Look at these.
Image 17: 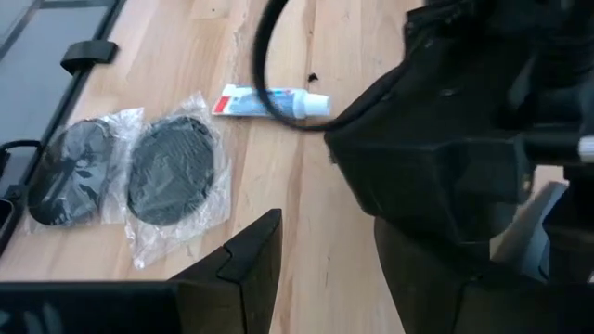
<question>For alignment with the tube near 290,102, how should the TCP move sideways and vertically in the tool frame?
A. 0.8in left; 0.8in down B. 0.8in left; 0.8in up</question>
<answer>B</answer>
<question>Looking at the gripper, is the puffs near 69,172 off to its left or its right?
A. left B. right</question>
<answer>A</answer>
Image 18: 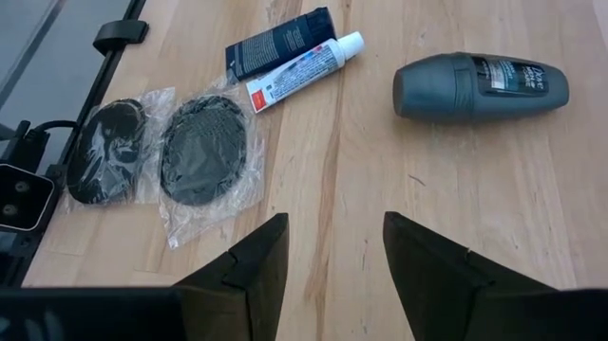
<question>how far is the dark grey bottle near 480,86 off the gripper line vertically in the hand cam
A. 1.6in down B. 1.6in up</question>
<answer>B</answer>
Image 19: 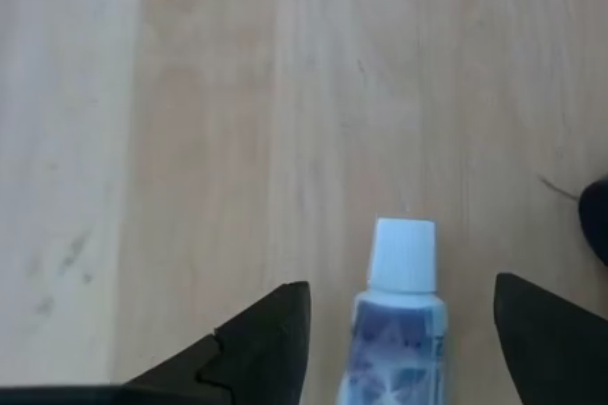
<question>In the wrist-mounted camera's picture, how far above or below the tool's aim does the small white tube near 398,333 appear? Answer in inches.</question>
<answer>0.3in down</answer>
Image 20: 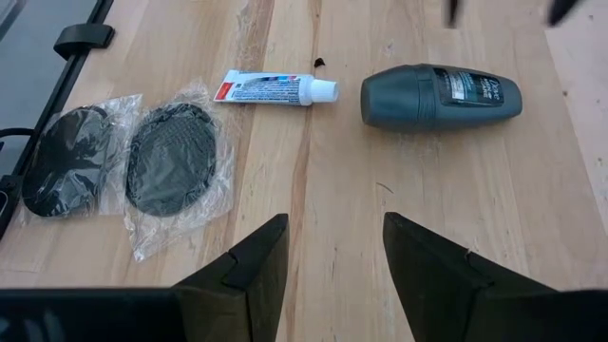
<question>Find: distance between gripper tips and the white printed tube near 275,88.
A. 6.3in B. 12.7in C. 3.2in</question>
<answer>A</answer>
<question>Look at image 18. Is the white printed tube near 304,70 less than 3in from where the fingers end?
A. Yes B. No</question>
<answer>B</answer>
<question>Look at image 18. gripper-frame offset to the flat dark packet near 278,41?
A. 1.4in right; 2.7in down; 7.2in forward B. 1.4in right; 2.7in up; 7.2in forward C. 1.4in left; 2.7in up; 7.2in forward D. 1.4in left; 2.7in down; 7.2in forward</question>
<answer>C</answer>
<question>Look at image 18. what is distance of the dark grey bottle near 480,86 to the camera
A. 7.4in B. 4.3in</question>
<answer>A</answer>
